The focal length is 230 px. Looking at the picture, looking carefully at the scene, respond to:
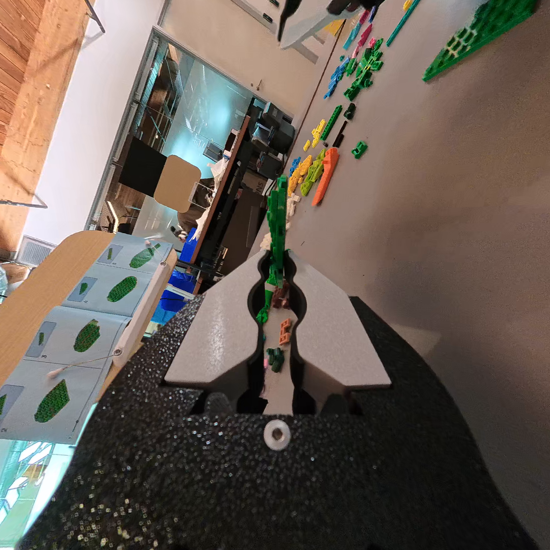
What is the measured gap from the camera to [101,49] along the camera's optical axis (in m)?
3.008

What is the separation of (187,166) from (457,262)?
1.813 metres

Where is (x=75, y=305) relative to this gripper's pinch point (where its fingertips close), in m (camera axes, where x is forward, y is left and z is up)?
(0.258, 0.354, -0.070)

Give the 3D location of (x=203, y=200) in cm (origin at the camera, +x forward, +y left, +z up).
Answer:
(177.6, 55.2, 57.0)

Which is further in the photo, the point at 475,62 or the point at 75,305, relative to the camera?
the point at 75,305

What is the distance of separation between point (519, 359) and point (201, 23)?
4928 mm

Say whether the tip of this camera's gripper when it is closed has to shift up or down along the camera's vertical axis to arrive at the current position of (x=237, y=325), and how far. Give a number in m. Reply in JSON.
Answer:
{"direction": "down", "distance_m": 0.033}

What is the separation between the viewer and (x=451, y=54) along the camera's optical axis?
156mm

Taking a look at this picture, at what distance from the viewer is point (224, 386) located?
0.065 m

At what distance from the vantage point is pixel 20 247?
3155mm

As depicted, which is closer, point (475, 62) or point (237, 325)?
point (237, 325)

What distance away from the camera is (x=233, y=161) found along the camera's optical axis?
166.3cm

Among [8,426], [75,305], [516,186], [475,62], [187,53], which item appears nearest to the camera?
[516,186]

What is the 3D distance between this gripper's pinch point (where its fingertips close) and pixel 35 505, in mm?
6609

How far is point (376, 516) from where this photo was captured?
0.039 m

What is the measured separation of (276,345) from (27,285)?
487 millimetres

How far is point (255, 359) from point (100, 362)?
0.414 metres

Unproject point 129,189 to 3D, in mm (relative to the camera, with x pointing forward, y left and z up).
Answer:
(3656, 2312, 1350)

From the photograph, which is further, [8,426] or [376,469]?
[8,426]

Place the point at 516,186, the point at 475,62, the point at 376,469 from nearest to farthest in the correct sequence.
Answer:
1. the point at 376,469
2. the point at 516,186
3. the point at 475,62

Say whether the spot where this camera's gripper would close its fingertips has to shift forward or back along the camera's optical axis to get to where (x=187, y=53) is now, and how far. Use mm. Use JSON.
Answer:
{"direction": "forward", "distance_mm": 3143}

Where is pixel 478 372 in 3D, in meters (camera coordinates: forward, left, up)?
(0.086, -0.076, -0.037)

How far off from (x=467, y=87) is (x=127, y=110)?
4.349 meters

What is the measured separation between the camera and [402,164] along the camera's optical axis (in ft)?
0.552

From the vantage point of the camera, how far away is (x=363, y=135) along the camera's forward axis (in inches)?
9.50

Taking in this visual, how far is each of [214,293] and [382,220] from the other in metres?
0.133

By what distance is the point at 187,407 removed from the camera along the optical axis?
0.058 meters
